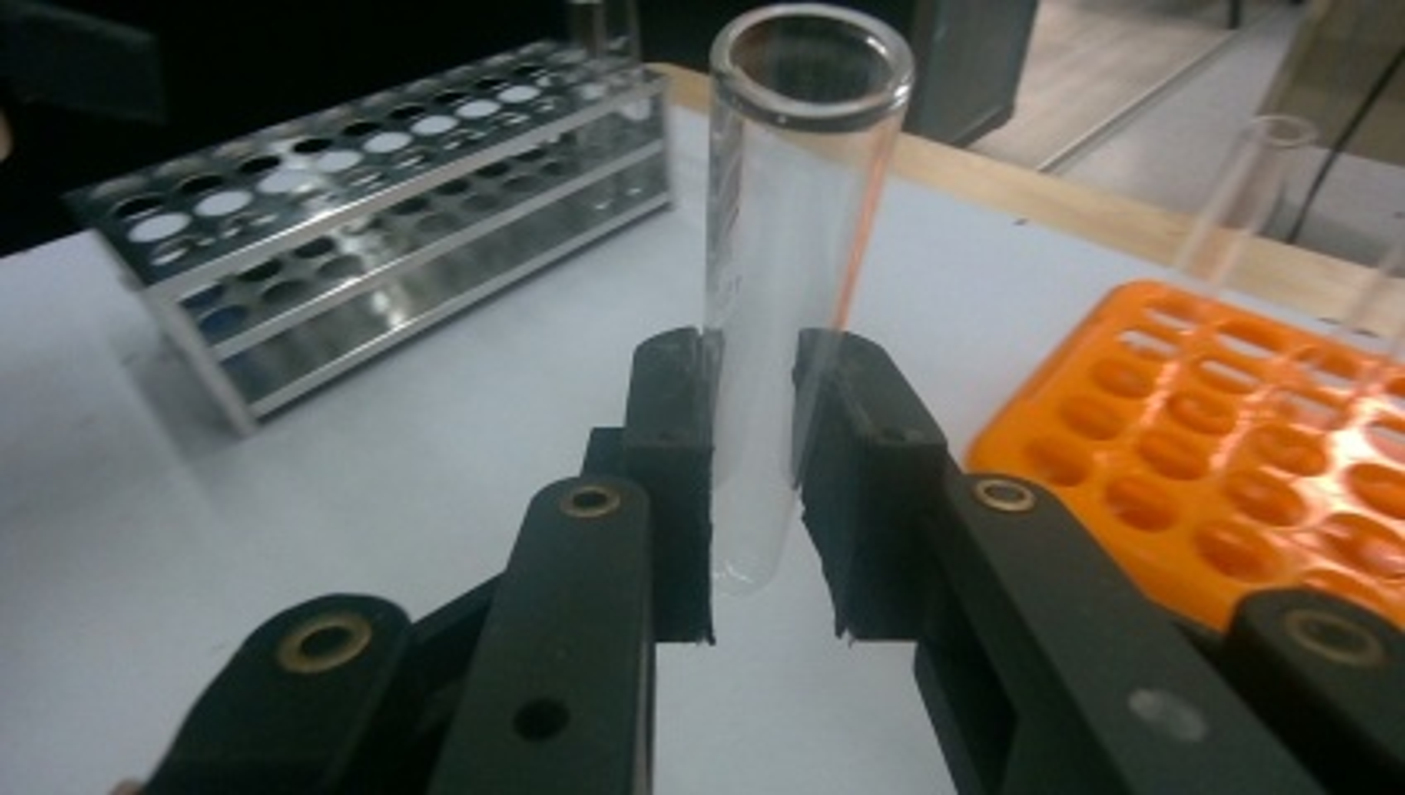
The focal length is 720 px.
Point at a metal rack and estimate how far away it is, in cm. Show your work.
Location: (465, 213)
Edges: (157, 314), (663, 145)
Span in pixels = √((663 − 157)² + (314 − 145)²) = 533 px
Actual span ≈ 23.4 cm
Distance from the camera = focal length × actual span / span in pixels = 720 × 23.4 / 533 = 31.6 cm
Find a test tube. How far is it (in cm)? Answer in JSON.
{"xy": [813, 61], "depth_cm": 7.1}
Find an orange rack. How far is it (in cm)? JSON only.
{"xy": [1207, 422], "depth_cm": 20.7}
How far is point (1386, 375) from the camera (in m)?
0.21
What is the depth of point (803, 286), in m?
0.07
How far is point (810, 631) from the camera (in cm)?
21.6
